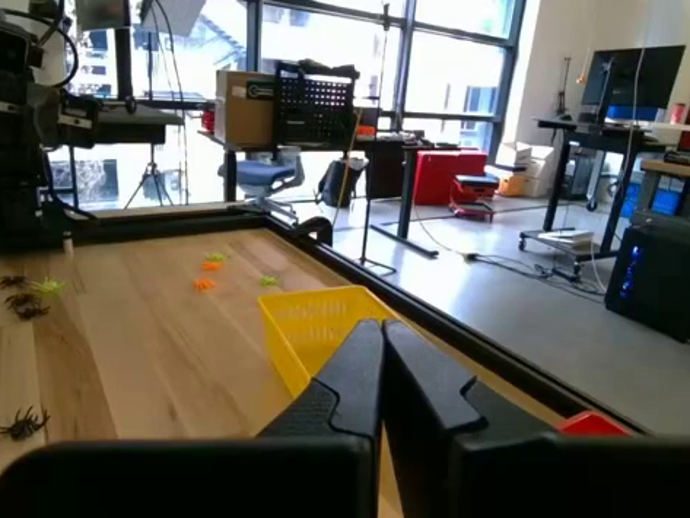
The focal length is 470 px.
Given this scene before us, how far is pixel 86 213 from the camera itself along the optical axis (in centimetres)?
72.1

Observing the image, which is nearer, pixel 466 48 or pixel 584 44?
pixel 466 48

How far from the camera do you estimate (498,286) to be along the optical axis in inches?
120.20

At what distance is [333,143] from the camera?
2.642 m

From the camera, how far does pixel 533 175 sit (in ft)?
17.884

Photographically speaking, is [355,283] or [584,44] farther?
[584,44]

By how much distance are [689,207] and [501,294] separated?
1263mm

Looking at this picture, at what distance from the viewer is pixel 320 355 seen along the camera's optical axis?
45.3cm

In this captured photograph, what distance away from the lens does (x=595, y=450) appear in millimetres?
35

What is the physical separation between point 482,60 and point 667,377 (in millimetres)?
3750

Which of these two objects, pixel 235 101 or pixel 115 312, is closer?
pixel 115 312

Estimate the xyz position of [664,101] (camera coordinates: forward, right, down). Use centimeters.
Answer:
(270.6, 183.8, -90.7)

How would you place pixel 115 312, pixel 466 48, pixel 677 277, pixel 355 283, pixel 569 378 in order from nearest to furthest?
pixel 115 312
pixel 355 283
pixel 569 378
pixel 677 277
pixel 466 48

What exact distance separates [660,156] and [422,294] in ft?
5.942

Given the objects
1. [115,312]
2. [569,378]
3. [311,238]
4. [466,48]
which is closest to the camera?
[115,312]

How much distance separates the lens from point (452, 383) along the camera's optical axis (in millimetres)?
74

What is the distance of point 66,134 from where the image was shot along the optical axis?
0.519 meters

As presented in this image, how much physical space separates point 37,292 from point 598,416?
0.562m

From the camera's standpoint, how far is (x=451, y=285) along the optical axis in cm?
301.1

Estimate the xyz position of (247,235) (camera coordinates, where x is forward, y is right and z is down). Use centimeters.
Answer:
(78.5, -16.3, -3.9)

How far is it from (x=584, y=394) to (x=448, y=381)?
396 mm

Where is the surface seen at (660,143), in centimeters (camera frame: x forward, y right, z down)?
(301.9, 202.1, -74.0)

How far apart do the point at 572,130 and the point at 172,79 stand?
2.843m
